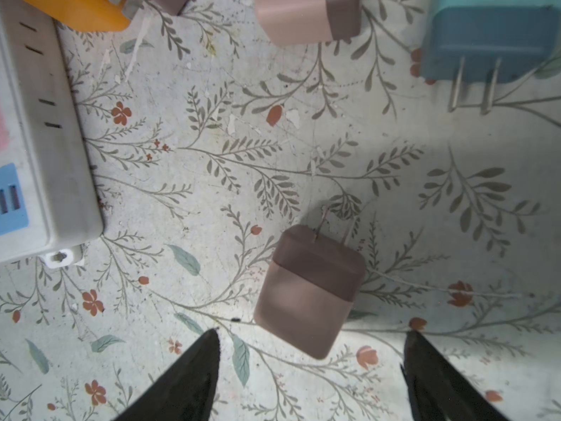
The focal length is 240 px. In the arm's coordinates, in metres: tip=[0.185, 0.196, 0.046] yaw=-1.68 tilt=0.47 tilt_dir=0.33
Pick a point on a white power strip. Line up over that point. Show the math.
White power strip: pixel (42, 214)
Where the gripper would land: (320, 329)
Error right in the picture ~ -0.154 m
Error up in the picture ~ 0.045 m
Picture right, in the arm's axes = (cos(yaw), sin(yaw)) = (cos(-1.68), sin(-1.68)) = (-0.109, -0.994)
Picture up, in the arm's axes = (-sin(yaw), cos(yaw)) = (0.994, -0.109)
Move = error right * picture right + error up * picture up = -0.154 * (-0.109, -0.994) + 0.045 * (0.994, -0.109) = (0.062, 0.148) m
Goal = tip + move = (0.185, 0.196) + (0.062, 0.148) = (0.247, 0.344) m
Distance to move = sqrt(0.062**2 + 0.148**2) = 0.160 m
Lined up before moving (within 0.02 m)? 0.160 >= 0.02, so no
